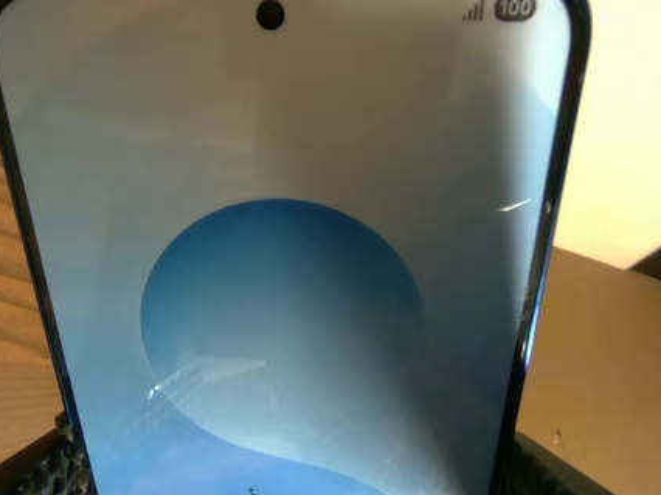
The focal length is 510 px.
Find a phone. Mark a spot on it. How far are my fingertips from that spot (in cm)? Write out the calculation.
Where the fingertips would meet: pixel (287, 458), depth: about 9.5 cm
Phone: pixel (286, 157), depth: about 6.8 cm
Forward = object depth - fingertip depth = 6.8 - 9.5 = -2.7 cm
Right of the fingertips: about 0.0 cm
Down from the fingertips: about -5.0 cm
Straight-line distance = sqrt(forward^2 + right^2 + down^2) = sqrt((-2.7)^2 + 0.0^2 + (-5.0)^2) = 5.7 cm
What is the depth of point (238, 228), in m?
0.072
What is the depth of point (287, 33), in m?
0.062
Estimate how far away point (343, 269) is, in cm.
7.3
